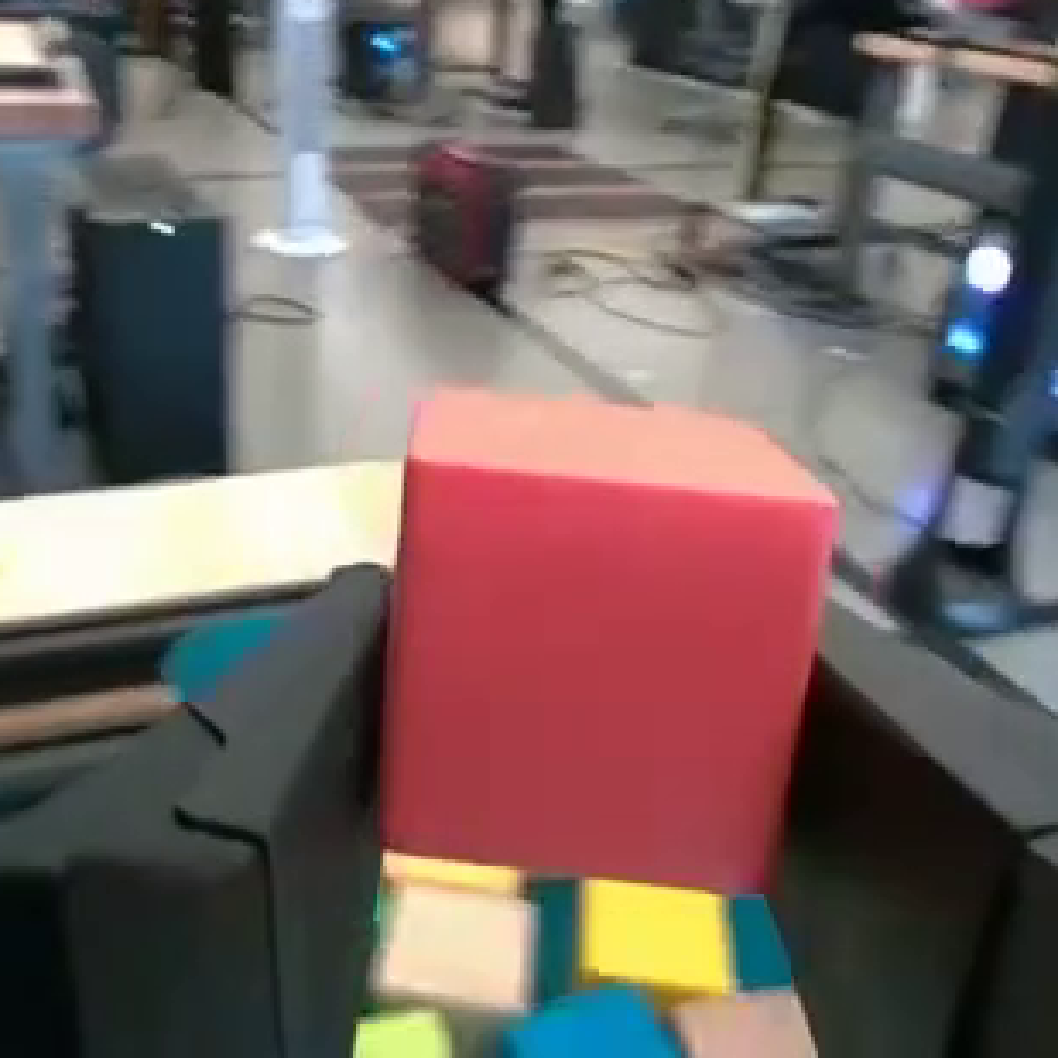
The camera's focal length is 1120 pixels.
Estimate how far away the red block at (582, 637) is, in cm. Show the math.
True size ≈ 3.1 cm
Endpoints: (393, 617), (809, 662)
Size in pixels = √((809 − 393)² + (662 − 617)²) = 418 px
Distance = focal length × true size ÷ size in pixels = 1120 × 3.1 ÷ 418 = 8.3 cm
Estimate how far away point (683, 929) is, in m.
0.23
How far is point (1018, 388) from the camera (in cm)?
179.5
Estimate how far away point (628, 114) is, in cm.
487.5
